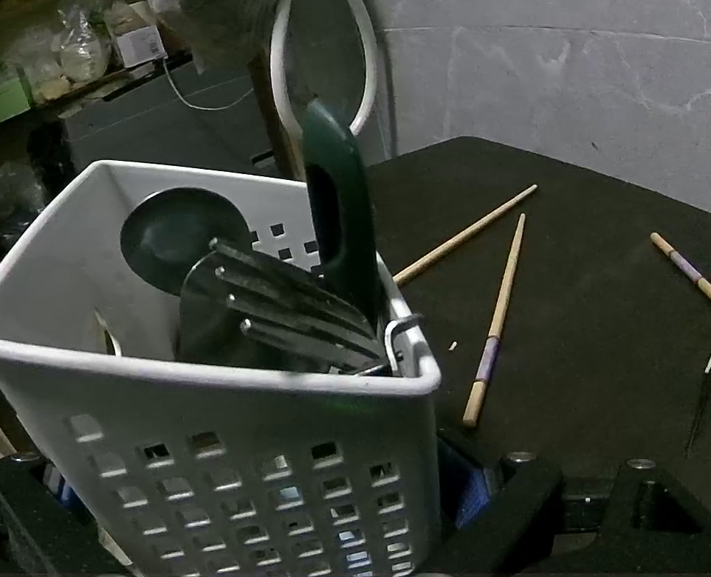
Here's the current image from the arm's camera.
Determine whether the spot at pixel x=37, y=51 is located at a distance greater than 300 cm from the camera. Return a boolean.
false
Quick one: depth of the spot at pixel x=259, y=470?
10.1 cm
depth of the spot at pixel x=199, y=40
67.0 cm
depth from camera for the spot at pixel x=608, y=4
41.7 cm
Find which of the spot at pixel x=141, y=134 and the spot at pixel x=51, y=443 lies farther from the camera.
the spot at pixel x=141, y=134
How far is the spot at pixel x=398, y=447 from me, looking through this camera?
10.4 cm
